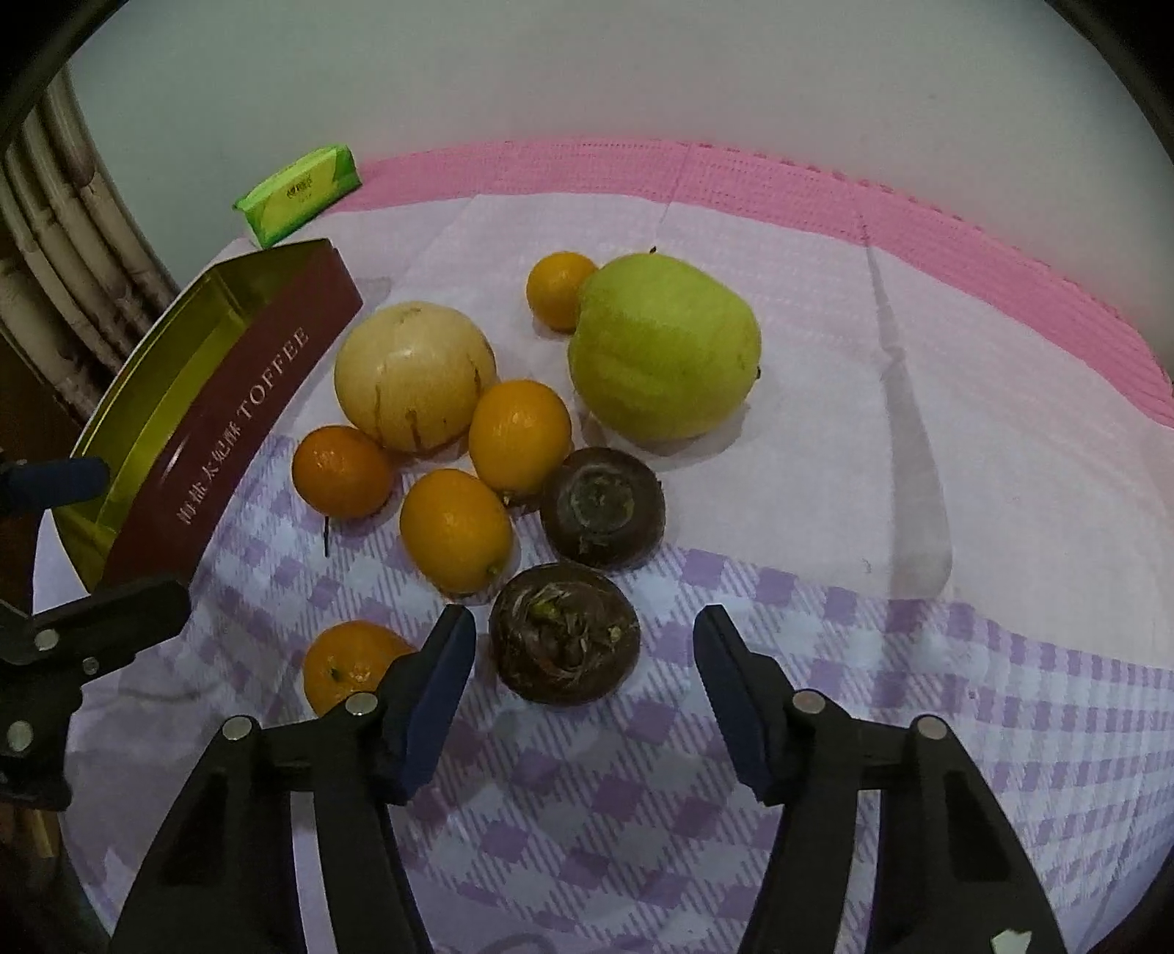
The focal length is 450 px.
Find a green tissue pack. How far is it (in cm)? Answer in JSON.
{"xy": [295, 194], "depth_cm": 30.8}
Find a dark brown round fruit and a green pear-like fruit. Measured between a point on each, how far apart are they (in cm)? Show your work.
Dark brown round fruit: at (564, 630), depth ≈ 11.3 cm
Green pear-like fruit: at (666, 349), depth ≈ 12.1 cm
Difference across the image ≈ 8.1 cm
Depth difference = 12.1 − 11.3 = 0.8 cm
Distance = √(difference across the image² + depth difference²) = √(8.1² + 0.8²) = 8.1 cm
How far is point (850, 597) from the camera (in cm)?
13.1
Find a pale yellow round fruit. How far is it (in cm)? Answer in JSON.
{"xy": [413, 369], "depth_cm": 13.9}
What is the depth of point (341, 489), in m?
0.138
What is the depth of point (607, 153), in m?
0.313
